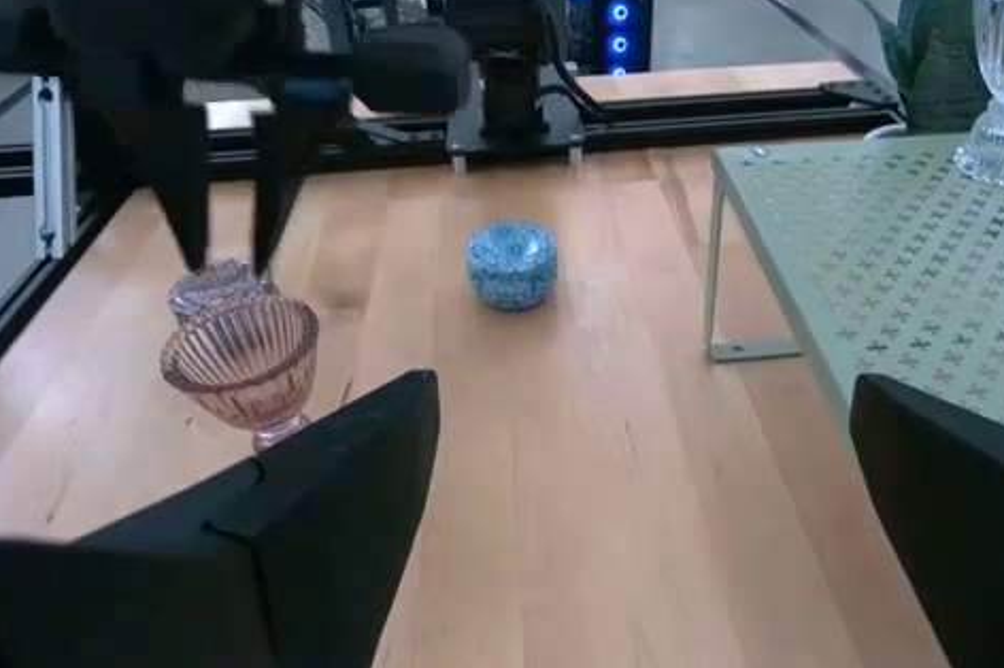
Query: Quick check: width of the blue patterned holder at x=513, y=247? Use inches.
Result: I'd say 2.3in.
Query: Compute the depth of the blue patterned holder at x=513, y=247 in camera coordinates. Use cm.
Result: It's roughly 46.3cm from the lens.
